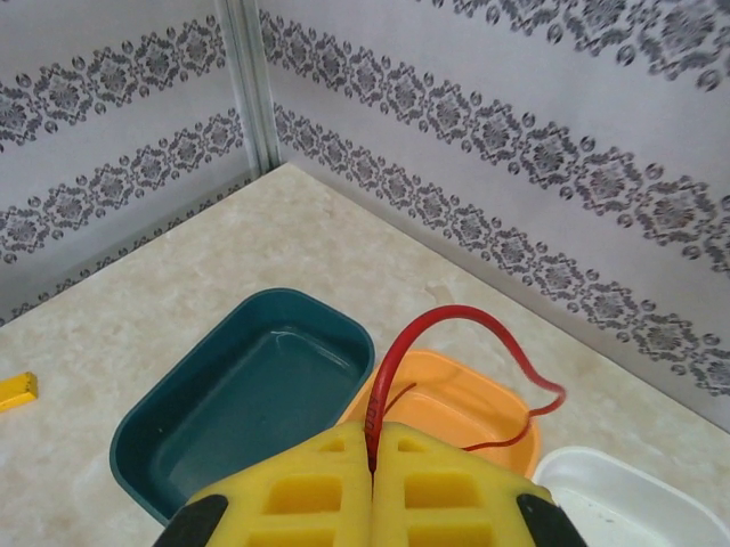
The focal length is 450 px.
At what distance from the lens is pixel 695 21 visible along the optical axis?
30.5 centimetres

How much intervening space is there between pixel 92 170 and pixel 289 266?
285mm

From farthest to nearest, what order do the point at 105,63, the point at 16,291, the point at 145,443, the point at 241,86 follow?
the point at 241,86 → the point at 16,291 → the point at 105,63 → the point at 145,443

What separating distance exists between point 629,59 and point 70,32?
0.556m

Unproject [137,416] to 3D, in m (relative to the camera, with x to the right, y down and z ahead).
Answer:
(-0.210, 0.127, 0.410)

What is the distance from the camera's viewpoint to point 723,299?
0.395 metres

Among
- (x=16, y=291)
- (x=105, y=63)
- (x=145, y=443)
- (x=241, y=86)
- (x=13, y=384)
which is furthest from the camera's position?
(x=241, y=86)

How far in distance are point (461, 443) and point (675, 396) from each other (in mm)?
248

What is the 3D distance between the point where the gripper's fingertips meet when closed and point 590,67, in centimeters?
39.0

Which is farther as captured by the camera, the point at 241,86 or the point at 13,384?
the point at 241,86

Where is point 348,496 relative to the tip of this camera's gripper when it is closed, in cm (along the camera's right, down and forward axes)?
(-0.3, -0.4, -2.9)

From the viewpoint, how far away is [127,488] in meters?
0.365

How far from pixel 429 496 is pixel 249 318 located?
44.9 cm

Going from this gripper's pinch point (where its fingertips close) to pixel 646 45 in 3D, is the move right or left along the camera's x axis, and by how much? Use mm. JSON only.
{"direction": "right", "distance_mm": 209}

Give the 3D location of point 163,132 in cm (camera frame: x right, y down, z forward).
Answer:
(-28.5, -20.6, 62.9)

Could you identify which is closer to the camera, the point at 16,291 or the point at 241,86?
the point at 16,291

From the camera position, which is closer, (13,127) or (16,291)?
(13,127)

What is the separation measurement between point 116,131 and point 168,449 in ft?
1.337

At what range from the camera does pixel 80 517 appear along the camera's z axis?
1.340 feet

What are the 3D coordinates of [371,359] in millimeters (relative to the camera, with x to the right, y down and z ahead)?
(6, 80, 444)

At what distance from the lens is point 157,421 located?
435 mm

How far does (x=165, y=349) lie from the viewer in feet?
1.725

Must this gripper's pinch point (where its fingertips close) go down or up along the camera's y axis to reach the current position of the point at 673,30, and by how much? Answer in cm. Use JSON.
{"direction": "up", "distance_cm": 21.2}

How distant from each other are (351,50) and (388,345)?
0.353m

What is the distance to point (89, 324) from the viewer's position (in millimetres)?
548

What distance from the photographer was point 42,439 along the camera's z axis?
456 mm

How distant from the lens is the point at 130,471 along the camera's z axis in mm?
396
